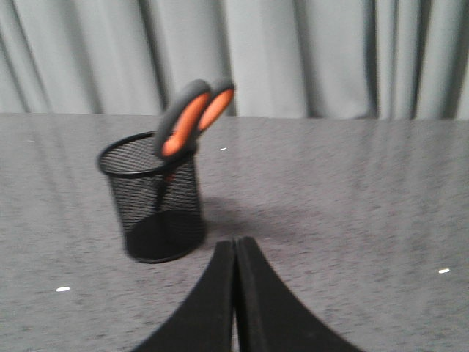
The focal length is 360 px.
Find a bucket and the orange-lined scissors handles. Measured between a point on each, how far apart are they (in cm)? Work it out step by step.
Bucket: pixel (154, 197), depth ≈ 29.4 cm
Orange-lined scissors handles: pixel (193, 118), depth ≈ 25.9 cm
Offset across the image ≈ 7.0 cm
Depth offset = 29.4 − 25.9 = 3.5 cm
Distance = √(offset across the image² + depth offset²) = √(7.0² + 3.5²) = 7.8 cm
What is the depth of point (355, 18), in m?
0.566
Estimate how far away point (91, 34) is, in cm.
70.8
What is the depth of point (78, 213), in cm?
41.7
